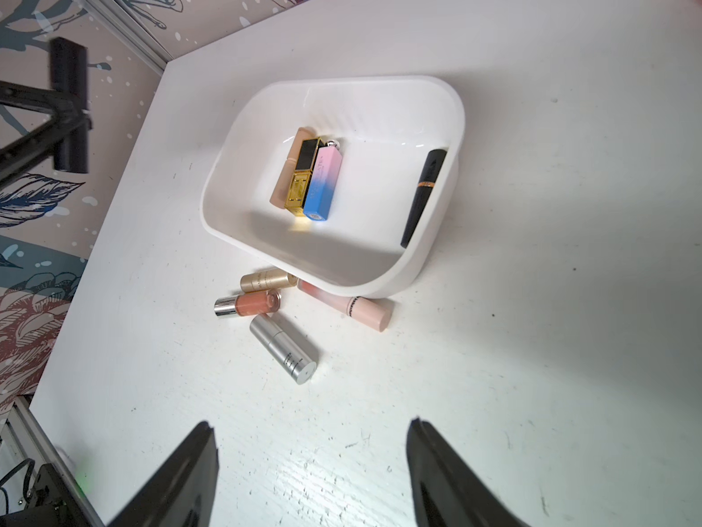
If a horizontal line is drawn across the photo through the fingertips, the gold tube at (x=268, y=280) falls above it.
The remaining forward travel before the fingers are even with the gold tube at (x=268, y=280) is 8.1 in.
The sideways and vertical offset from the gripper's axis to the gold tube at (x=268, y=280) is 1.7 in left and 2.4 in down.
